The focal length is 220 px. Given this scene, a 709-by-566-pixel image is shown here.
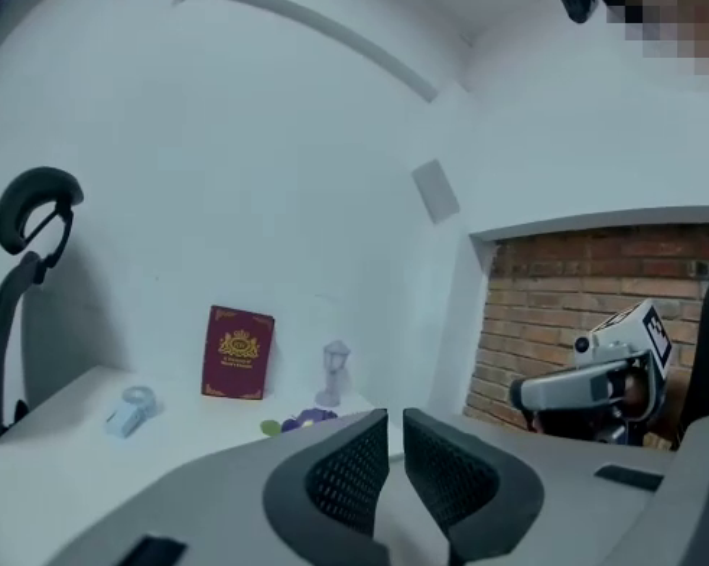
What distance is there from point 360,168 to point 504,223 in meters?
0.516

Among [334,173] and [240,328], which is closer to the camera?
[240,328]

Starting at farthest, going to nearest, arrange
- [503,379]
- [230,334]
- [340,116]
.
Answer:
[340,116]
[503,379]
[230,334]

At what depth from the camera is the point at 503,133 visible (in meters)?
0.672

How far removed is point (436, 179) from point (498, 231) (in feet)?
0.964

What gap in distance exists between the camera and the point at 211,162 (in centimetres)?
52.0

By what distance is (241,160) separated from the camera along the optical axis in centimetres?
55.5

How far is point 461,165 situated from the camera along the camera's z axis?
73.2 cm

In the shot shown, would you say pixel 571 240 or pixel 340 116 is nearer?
pixel 571 240

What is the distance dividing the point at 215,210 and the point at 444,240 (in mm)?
735

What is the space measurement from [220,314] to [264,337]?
12.0 cm

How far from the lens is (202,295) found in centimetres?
51.6

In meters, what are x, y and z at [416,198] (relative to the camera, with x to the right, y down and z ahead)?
(0.234, -0.336, 0.809)

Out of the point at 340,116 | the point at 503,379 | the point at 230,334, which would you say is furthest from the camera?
the point at 340,116

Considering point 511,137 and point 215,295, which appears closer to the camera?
point 215,295

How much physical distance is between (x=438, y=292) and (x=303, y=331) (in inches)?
18.44

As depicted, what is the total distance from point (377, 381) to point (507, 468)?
733 mm

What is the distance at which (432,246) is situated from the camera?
814 millimetres

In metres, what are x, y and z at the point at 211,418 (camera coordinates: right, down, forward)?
(-0.311, 0.271, 0.378)

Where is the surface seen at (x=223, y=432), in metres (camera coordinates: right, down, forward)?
(-0.266, 0.278, 0.343)

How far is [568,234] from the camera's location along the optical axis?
1.669 ft

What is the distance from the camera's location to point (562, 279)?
1.647 feet

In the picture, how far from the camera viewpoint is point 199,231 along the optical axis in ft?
1.688
